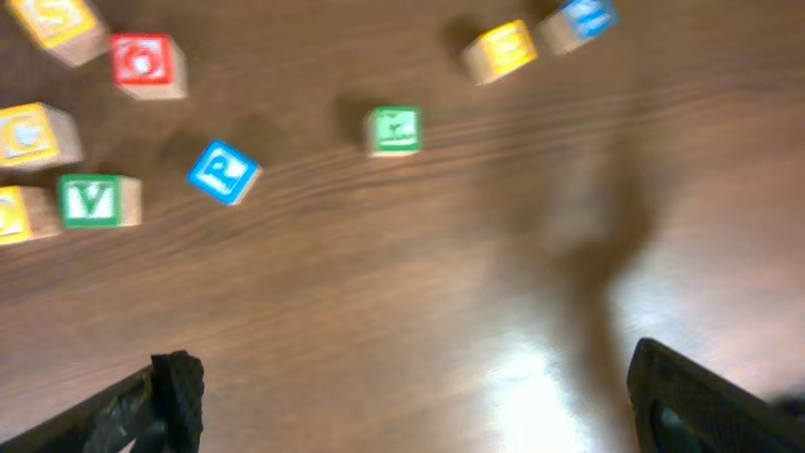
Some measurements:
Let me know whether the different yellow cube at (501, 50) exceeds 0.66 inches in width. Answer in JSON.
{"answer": true}

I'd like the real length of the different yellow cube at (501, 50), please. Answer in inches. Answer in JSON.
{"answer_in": 1.9}

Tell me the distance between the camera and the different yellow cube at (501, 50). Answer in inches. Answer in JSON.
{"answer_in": 11.5}

